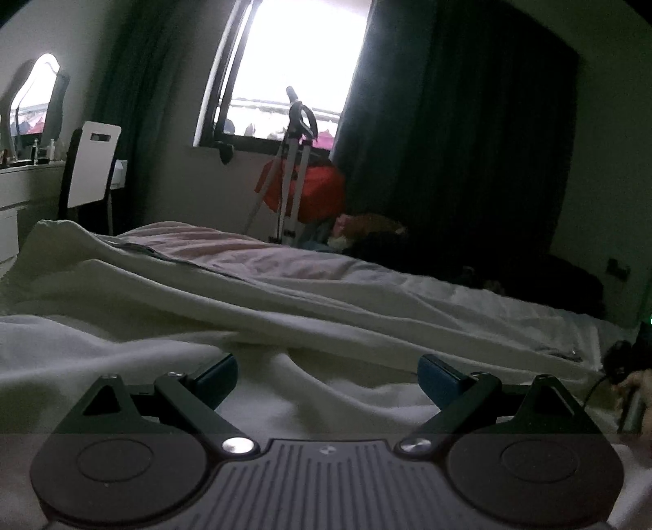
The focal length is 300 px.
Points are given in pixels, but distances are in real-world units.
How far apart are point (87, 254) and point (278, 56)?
6.144 feet

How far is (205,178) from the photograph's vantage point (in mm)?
1580

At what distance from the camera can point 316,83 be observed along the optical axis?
157.6 centimetres

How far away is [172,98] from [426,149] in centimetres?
154.4

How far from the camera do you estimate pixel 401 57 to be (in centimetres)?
127.0

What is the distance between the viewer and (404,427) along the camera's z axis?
0.214 meters

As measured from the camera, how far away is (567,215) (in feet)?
4.703

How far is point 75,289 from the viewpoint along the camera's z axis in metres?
0.257

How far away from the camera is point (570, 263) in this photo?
4.560ft

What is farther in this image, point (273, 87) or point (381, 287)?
point (273, 87)

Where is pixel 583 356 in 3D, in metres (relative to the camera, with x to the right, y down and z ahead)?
(0.576, 0.164, 0.494)

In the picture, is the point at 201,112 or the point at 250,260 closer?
the point at 250,260

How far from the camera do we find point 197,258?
1.586 feet

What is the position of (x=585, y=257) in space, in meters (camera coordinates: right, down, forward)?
(1.487, -0.157, 1.295)

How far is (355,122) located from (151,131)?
4.026 ft

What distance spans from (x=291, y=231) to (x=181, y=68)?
52.51 inches

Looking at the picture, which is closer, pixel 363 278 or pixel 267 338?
pixel 267 338
